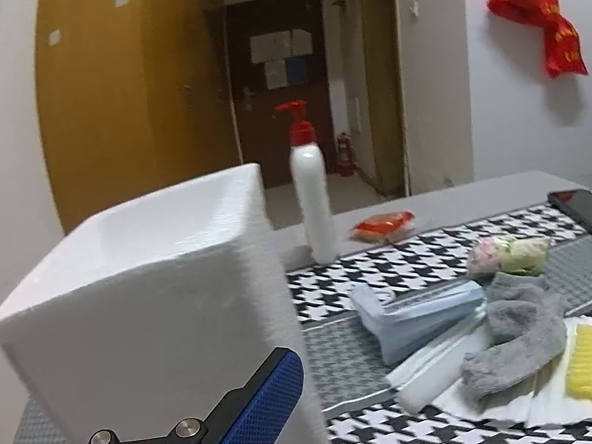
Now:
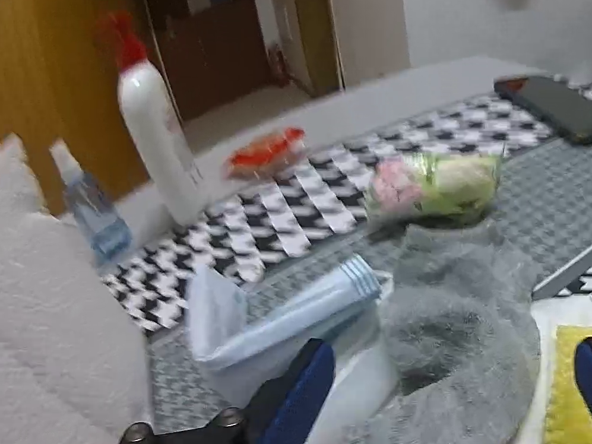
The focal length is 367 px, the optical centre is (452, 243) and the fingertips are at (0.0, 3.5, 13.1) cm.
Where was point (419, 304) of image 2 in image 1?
[504, 304]
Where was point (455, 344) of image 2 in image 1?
[523, 325]
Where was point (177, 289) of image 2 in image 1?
[323, 300]
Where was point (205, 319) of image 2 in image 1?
[377, 303]
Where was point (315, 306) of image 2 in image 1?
[449, 299]
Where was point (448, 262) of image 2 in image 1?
[519, 292]
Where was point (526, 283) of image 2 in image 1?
[561, 308]
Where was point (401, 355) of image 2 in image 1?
[495, 326]
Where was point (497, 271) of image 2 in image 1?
[545, 301]
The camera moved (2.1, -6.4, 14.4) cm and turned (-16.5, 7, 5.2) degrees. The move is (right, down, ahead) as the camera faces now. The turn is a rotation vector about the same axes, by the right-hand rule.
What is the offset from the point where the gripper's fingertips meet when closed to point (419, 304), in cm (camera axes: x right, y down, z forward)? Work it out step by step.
In image 1: (504, 304)
Lens distortion: small
With the camera's turn undone = (504, 304) rotated by (16.5, -7, -5.2) degrees = (459, 195)
Disparity in y = 195 − 304 = -109 px
Pixels from centre = 195 − 243 = -48 px
Depth = (focal length × move down − pixels from centre × move ahead) ÷ disparity = (367 × (-6.4) − (-48) × 14.4) ÷ (-109) = (-2348.8 − (-691.2)) ÷ (-109) = -1657.6 ÷ (-109) = 15.2 cm
Right of the camera = (x − centre x) × depth ÷ focal length = (419 − 452) × 15.2 ÷ 367 = -1.4 cm
Down from the camera = (y − centre y) × depth ÷ focal length = (304 − 243) × 15.2 ÷ 367 = 2.5 cm
From the fingertips = (right, down, depth) − fingertips = (-1.4, 2.5, 15.2) − (0.0, 3.5, 13.1) = (-1.4, -1.0, 2.1) cm
Between the fingers? no
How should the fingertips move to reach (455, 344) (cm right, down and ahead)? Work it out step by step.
In image 1: (523, 325)
Lens distortion: small
With the camera's turn undone = (523, 325) rotated by (16.5, -7, -5.2) degrees = (478, 213)
Disparity in y = 213 − 344 = -131 px
Pixels from centre = 213 − 243 = -30 px
Depth = (focal length × move down − pixels from centre × move ahead) ÷ disparity = (367 × (-6.4) − (-30) × 14.4) ÷ (-131) = (-2348.8 − (-432)) ÷ (-131) = -1916.8 ÷ (-131) = 14.6 cm
Right of the camera ≈ 0.1 cm
Down from the camera ≈ 4.2 cm
From the fingertips = (right, down, depth) − fingertips = (0.1, 4.2, 14.6) − (0.0, 3.5, 13.1) = (0.1, 0.7, 1.5) cm
Between the fingers? maybe
